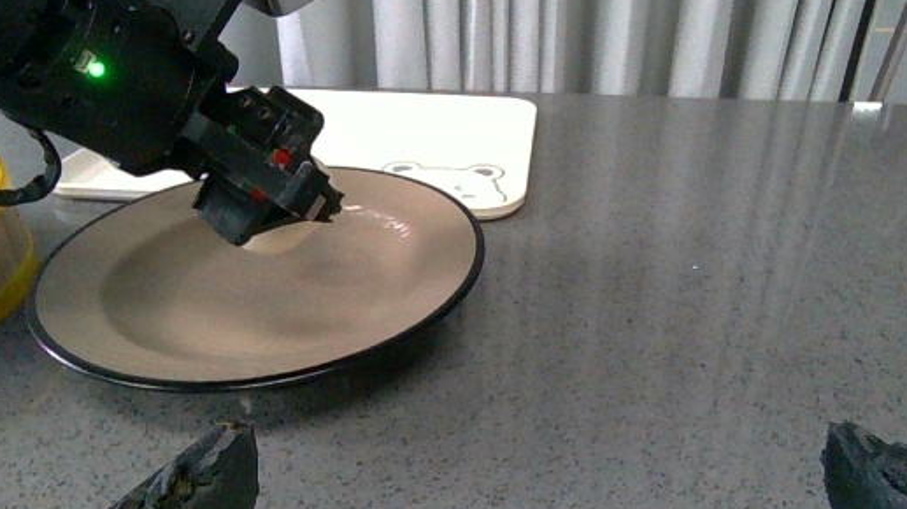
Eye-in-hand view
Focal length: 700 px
**Question:** Lateral shift needed to align the end effector with the plate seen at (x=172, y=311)?
**Answer:** My estimate is 16.2 cm left.

**Question:** How far must the end effector move forward until its tips are level with the plate?
**Answer:** Around 22.9 cm to go.

